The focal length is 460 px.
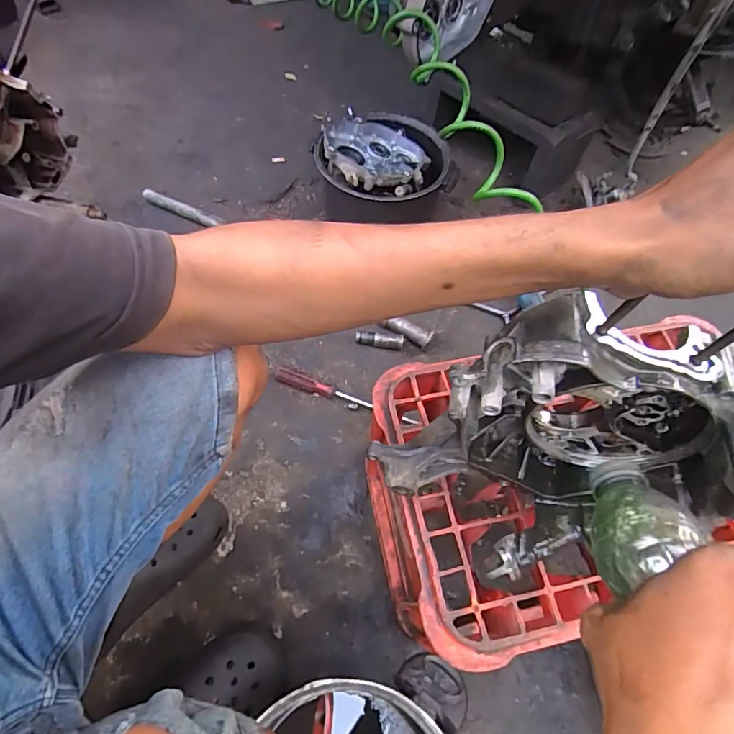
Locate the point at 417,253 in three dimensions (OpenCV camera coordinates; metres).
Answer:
(0.026, -0.059, 0.241)

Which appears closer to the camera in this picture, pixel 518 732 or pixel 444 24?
pixel 518 732

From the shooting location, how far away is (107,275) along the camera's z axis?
0.776ft

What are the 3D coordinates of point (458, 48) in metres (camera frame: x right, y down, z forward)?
(0.130, -0.455, 0.657)

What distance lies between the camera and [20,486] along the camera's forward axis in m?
0.335

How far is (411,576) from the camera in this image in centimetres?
48.5

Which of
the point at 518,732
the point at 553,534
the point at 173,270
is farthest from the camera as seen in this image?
the point at 518,732

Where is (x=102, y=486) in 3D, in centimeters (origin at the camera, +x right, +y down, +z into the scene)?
(-19.1, 8.7, 33.3)

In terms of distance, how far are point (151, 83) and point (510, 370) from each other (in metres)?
1.296

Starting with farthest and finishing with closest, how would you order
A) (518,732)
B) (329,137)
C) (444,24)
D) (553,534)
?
(329,137) > (444,24) > (518,732) > (553,534)

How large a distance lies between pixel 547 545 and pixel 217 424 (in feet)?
0.906

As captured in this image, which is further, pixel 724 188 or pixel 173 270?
pixel 173 270

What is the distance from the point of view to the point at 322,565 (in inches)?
24.53

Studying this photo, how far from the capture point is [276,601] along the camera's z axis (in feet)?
1.992

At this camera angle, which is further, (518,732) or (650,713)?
(518,732)

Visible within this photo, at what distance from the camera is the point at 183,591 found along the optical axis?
610 millimetres

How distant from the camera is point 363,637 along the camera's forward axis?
592mm

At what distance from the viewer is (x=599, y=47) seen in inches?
28.29

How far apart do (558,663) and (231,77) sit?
1.391 meters

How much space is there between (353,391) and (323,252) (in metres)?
0.507

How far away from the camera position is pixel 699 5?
610 mm

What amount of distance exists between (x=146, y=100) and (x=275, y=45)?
364 millimetres

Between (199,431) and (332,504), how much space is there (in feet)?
1.186
